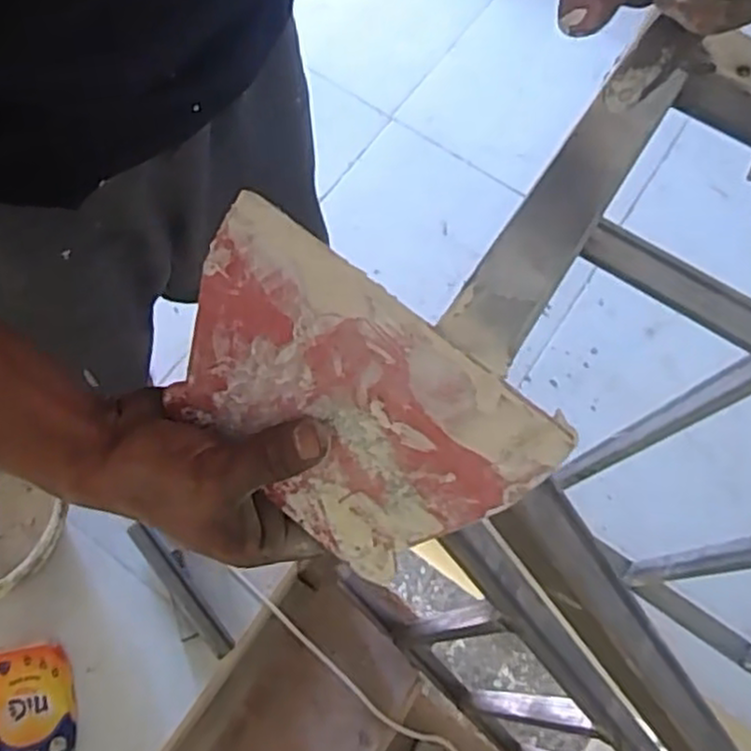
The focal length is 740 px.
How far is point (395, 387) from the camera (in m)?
0.333
